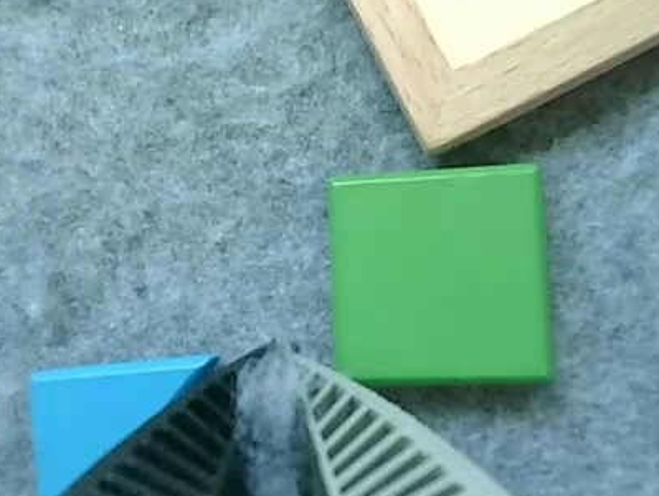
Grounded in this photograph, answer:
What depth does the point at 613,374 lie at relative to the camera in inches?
4.90

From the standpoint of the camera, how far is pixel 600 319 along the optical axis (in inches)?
4.93

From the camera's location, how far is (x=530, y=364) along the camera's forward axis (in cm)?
11.7

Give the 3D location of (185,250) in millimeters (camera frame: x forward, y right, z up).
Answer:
(137, -27, 0)

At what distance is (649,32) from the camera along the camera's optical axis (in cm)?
12.2

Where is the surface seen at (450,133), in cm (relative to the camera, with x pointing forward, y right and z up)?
(12.5, 2.0, 1.9)

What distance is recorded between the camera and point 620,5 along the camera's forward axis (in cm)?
12.5

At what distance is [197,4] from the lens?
14.0 cm

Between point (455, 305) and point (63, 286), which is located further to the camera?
point (63, 286)

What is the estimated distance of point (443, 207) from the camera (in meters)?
0.12

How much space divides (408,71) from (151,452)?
0.07 m

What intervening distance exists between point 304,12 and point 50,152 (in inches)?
2.17

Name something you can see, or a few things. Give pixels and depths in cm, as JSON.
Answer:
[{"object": "green square", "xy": [441, 273], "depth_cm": 12.1}, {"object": "light blue triangle", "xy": [108, 414], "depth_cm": 12.8}]

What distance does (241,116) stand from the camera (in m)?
0.14

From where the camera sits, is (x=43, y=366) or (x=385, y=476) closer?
(x=385, y=476)

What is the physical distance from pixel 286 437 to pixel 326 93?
0.06 metres

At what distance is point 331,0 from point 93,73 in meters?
0.05
